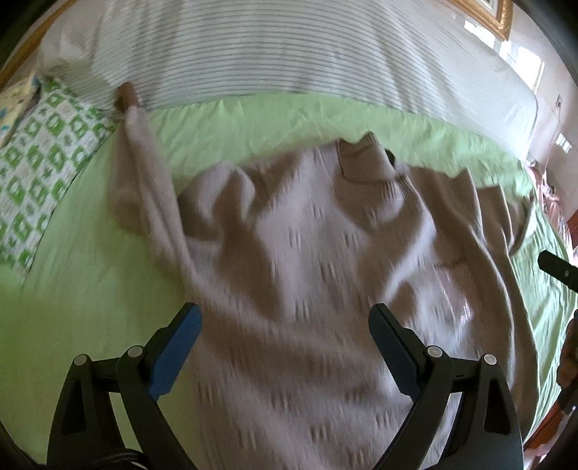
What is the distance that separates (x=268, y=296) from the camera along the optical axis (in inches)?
7.90

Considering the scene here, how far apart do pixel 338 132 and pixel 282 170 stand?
0.517ft

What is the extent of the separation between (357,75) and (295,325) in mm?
439

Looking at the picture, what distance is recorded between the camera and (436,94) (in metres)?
0.341

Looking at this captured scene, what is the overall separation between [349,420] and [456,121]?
2.153ft

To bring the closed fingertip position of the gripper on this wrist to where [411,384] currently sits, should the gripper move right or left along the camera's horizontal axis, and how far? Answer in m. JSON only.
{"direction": "right", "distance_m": 0.046}

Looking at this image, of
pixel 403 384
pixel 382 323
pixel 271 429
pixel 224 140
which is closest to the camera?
pixel 403 384

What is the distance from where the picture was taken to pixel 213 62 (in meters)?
0.282

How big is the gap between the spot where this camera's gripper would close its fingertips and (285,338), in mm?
67

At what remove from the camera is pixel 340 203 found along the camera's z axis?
0.919 feet

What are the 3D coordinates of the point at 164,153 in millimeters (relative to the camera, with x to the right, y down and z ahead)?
(-190, -139, 298)

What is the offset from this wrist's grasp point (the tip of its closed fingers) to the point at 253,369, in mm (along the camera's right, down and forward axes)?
(-26, 69, 32)

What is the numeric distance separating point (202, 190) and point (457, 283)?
0.340 m

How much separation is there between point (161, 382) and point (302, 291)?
0.159 metres

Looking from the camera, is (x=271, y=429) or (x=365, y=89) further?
(x=365, y=89)

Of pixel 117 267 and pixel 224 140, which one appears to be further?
pixel 224 140

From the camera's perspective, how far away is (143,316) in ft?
0.662

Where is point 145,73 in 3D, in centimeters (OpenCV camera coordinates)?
(-25.3, -30.5, 25.9)

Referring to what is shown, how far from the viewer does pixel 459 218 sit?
0.266 m

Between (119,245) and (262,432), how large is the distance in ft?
0.882

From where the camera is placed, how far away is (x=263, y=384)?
16.1 centimetres

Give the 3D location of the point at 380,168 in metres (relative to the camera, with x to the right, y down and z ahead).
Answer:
(0.133, -0.103, 0.282)

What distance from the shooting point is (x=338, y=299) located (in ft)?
0.683

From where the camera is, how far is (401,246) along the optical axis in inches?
9.42

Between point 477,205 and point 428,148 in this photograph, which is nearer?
point 477,205

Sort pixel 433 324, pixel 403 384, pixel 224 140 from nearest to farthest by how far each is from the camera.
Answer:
pixel 403 384 → pixel 433 324 → pixel 224 140

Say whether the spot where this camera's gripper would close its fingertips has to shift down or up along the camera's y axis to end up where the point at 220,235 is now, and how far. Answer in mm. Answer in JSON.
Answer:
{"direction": "up", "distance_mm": 42}
